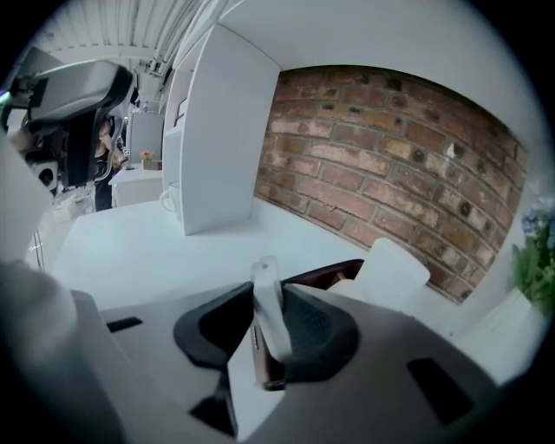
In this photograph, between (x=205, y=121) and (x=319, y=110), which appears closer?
(x=205, y=121)

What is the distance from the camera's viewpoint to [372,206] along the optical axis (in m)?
0.288

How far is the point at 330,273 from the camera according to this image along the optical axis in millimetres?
138

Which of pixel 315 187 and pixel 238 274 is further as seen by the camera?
pixel 315 187

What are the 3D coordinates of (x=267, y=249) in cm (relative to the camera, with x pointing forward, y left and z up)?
(33.2, 0.7, -7.3)

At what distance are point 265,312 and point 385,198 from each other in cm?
36.0

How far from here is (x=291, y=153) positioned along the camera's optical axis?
0.399m

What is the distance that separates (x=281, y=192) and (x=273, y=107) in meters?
0.322

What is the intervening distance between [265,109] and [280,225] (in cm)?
34.3

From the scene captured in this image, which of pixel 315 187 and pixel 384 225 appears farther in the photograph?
pixel 315 187

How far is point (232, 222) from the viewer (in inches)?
16.26

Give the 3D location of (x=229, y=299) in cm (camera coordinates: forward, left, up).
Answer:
(7.0, 2.5, -4.7)

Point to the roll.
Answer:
(389, 268)

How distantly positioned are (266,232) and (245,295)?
1.034 feet

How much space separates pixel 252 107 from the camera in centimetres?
27.7

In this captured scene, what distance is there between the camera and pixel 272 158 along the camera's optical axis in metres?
0.450

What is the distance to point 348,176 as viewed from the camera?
31.1 centimetres

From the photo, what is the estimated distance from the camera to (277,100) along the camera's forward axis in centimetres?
37.2
